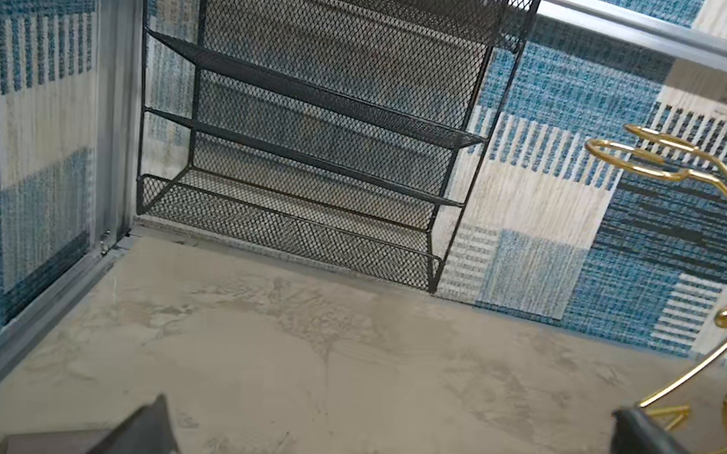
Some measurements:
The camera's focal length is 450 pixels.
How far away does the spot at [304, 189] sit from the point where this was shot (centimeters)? I'd say 58.9 cm.
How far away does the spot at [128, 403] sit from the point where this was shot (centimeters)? I'd say 40.6 cm.
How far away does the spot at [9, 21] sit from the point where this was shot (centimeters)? I'd say 38.8 cm.
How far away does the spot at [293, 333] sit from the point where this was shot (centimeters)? I'd say 51.5 cm.
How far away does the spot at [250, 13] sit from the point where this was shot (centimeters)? I'd say 50.8 cm.
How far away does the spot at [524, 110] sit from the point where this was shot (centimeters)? I'd say 55.3 cm.
